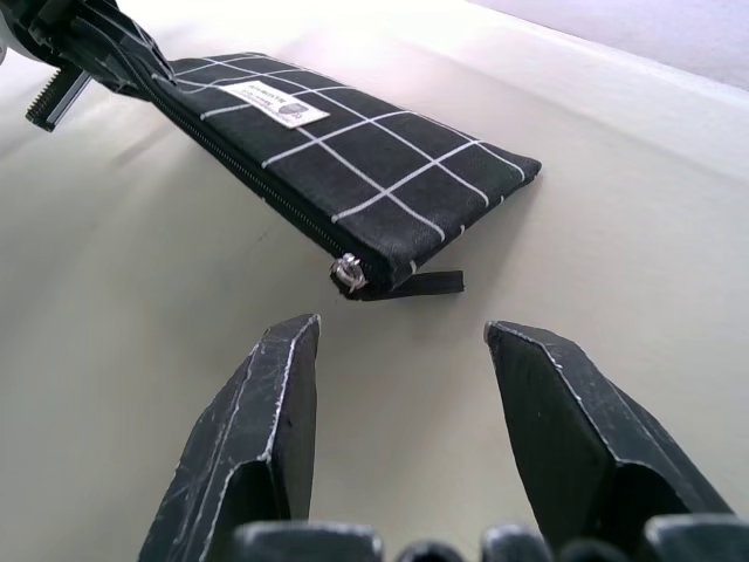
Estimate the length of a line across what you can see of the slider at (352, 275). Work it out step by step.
Physical size: about 1.1 cm
Edge pixels: (338, 258), (362, 286)
Size in the image = sqrt((362 - 338)^2 + (286 - 258)^2) = 37 px
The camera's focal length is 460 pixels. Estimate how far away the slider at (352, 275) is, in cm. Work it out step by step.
Depth = focal length * physical size / size in the image = 460 * 1.1 / 37 = 13.7 cm
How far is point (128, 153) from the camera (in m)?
0.294
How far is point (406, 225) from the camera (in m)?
0.156
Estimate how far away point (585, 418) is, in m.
0.062
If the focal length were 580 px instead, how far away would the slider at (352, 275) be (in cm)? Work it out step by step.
Depth = focal length * physical size / size in the image = 580 * 1.1 / 37 = 17.2 cm
